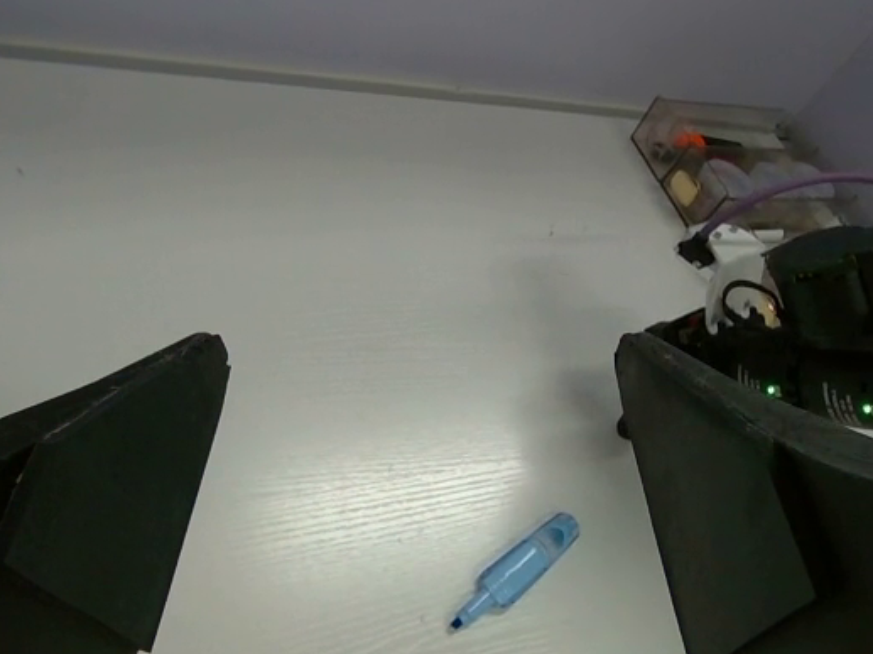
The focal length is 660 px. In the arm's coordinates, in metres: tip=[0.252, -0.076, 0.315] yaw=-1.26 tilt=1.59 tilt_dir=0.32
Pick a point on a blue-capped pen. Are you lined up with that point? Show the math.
Blue-capped pen: pixel (510, 577)
Spot straight below the gripper: (270, 637)
Offset right in the image ≈ 0.146 m
Offset up in the image ≈ 0.042 m
Image right, in the arm's axes = (cos(yaw), sin(yaw)) = (cos(-1.26), sin(-1.26)) = (0.306, -0.952)
Image up, in the arm's axes = (-sin(yaw), cos(yaw)) = (0.952, 0.306)
Move = offset right * image right + offset up * image up = 0.146 * (0.306, -0.952) + 0.042 * (0.952, 0.306) = (0.085, -0.126) m
Target = tip + move = (0.252, -0.076) + (0.085, -0.126) = (0.337, -0.202) m
Distance to move = sqrt(0.085^2 + (-0.126)^2) = 0.152 m
Lined up (within 0.02 m)? 0.152 >= 0.02, so no
